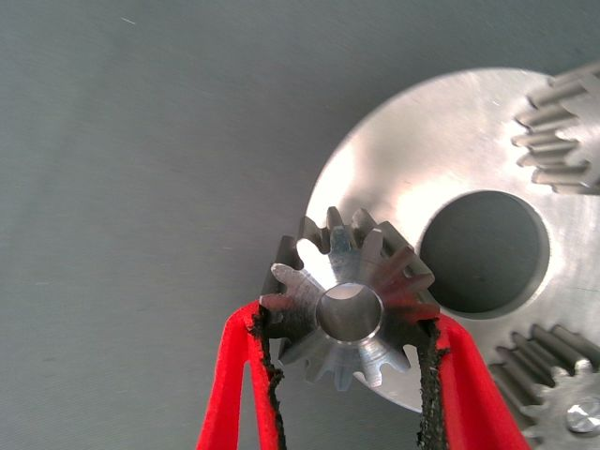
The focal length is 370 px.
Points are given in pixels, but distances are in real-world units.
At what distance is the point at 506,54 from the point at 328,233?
10.4 centimetres

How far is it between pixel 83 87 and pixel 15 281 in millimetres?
87

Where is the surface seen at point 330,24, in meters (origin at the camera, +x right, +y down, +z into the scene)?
(0.009, -0.076, 0.134)

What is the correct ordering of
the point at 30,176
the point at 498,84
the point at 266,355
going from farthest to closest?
the point at 30,176
the point at 498,84
the point at 266,355

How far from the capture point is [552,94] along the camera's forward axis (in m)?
0.117

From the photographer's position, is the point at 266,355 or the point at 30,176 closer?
the point at 266,355

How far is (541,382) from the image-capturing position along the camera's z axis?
0.115 m

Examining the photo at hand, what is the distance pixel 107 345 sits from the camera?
0.157 metres

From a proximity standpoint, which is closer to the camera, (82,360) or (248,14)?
(248,14)

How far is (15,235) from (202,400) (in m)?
0.105

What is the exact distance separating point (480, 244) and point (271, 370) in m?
0.102

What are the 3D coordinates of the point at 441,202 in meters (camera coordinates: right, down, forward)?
(0.049, -0.009, 0.133)

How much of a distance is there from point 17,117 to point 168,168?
0.209 feet

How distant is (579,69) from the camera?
0.110 meters

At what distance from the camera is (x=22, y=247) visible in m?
0.152

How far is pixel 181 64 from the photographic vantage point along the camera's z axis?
0.139m

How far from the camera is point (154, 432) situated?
16.1cm

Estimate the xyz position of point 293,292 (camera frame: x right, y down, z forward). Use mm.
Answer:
(-3, 15, 85)

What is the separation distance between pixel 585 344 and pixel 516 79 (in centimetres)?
9.7

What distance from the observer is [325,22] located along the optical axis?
0.441 feet

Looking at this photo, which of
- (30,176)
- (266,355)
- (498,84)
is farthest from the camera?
(30,176)

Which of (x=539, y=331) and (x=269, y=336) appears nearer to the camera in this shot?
(x=269, y=336)

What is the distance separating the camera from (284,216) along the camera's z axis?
145 millimetres
